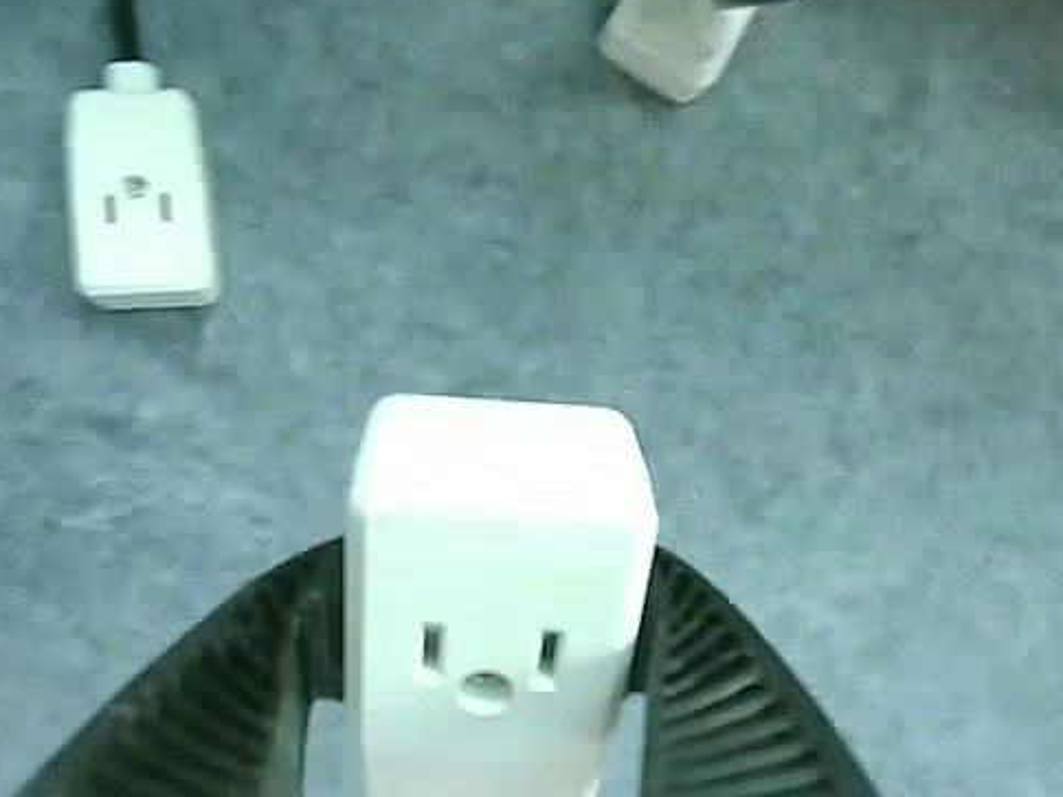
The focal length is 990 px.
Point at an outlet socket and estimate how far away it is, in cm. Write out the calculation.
Position in the image: (497, 503)
Opposite edges: (346, 620), (635, 639)
Size in pixels = √((635 - 346)² + (639 - 620)²) = 290 px
True size ≈ 3.2 cm
Depth = focal length · true size / size in pixels = 990 · 3.2 / 290 = 10.9 cm
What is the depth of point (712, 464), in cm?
27.2
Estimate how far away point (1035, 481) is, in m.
0.285
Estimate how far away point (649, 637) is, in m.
0.113
